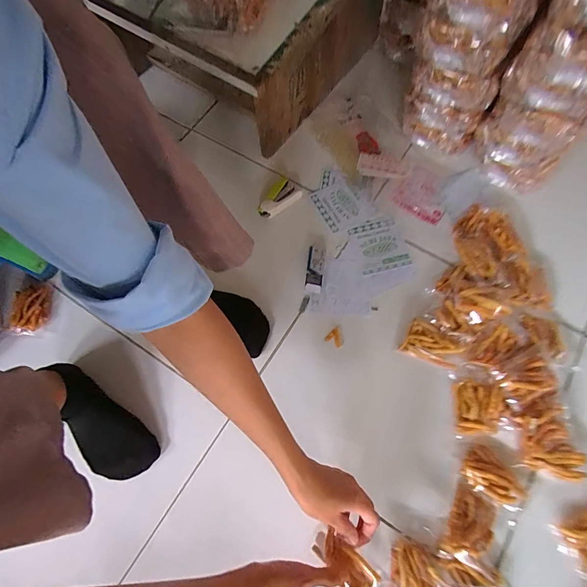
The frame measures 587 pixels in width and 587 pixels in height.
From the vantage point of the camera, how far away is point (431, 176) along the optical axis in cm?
66.0

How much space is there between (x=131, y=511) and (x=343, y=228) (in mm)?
531

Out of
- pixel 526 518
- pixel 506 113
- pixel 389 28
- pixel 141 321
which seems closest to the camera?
pixel 141 321

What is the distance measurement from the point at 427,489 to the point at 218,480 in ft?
0.938

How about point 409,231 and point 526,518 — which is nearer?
point 526,518

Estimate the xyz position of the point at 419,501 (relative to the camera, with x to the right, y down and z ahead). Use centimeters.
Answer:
(17.0, 28.2, 48.1)

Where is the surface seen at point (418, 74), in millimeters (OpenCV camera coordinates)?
(201, -352, 571)

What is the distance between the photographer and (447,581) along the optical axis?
1.435 ft

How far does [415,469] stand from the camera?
1.606 ft

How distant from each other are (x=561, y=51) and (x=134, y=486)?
79.1 cm

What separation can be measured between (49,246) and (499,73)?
0.634 metres

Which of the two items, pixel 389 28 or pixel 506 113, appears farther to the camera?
pixel 389 28

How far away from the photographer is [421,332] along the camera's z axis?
1.788 ft

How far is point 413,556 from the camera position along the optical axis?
44.7cm

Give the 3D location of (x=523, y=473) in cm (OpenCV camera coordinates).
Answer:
(31.3, 24.5, 48.4)

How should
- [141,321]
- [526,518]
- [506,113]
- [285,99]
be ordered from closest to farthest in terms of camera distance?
[141,321], [526,518], [506,113], [285,99]

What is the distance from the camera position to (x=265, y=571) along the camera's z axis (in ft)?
1.148

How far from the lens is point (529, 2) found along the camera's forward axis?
444 millimetres

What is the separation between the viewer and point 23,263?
0.557 meters

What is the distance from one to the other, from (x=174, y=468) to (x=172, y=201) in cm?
38.6

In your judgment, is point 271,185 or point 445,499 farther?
point 271,185

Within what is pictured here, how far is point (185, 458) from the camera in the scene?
506 mm

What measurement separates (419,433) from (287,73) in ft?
1.976
